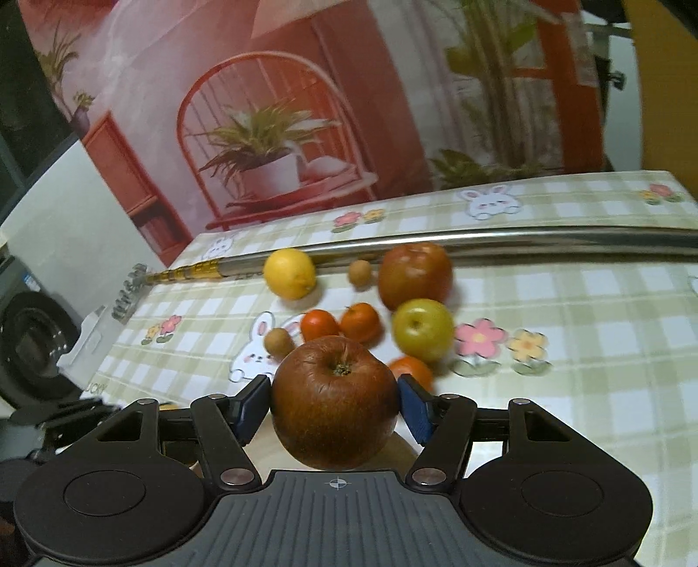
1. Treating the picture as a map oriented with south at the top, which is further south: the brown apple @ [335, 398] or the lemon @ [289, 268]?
the lemon
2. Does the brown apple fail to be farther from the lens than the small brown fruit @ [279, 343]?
yes
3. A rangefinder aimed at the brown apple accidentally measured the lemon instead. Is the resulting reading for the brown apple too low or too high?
too high
